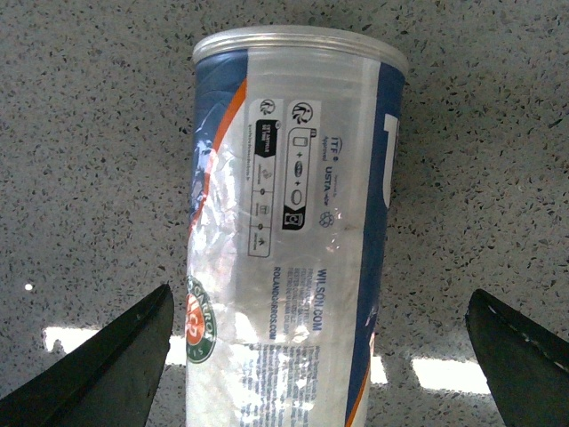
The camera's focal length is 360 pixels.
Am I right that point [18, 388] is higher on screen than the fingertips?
No

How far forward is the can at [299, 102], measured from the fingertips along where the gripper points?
1.8 cm

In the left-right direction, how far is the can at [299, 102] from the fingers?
Left 0.4 cm

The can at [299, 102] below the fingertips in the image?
No

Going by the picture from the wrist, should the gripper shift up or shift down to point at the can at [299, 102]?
Up

